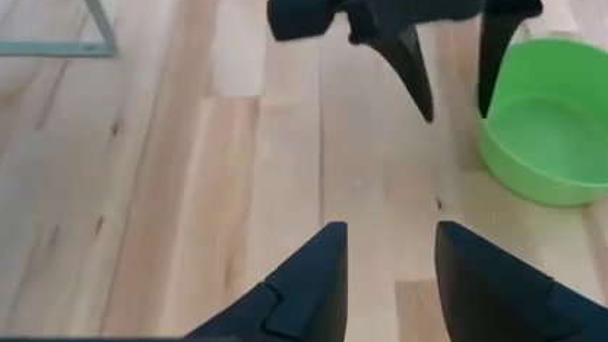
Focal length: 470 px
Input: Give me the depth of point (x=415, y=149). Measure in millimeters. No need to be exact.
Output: That's 324 mm.
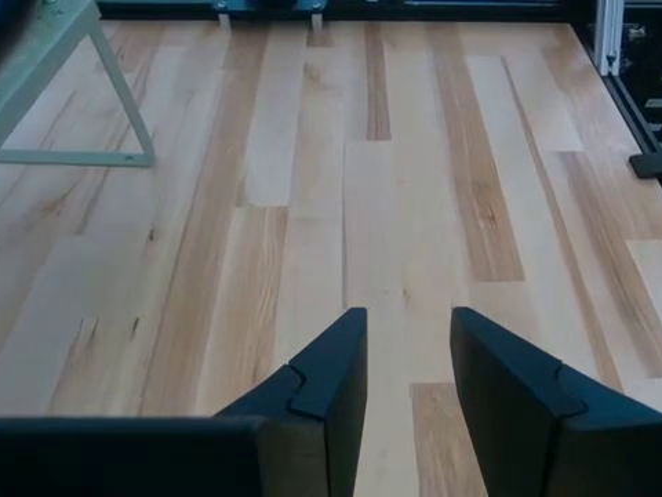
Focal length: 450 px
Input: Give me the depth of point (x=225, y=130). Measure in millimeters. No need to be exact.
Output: That's 428 mm.
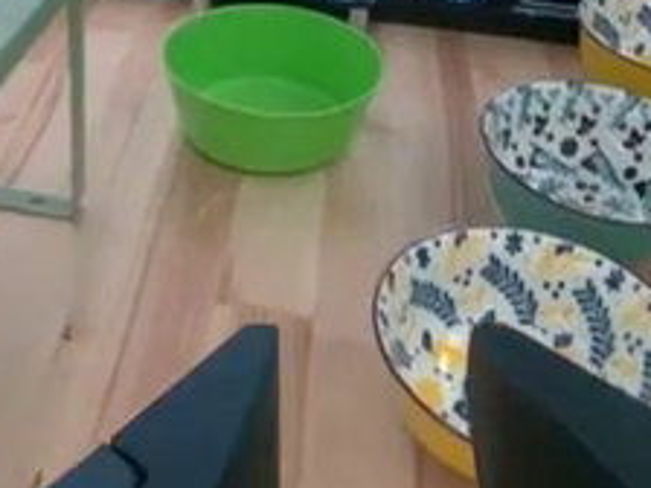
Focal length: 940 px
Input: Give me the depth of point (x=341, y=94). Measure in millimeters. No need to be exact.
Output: That's 547 mm.
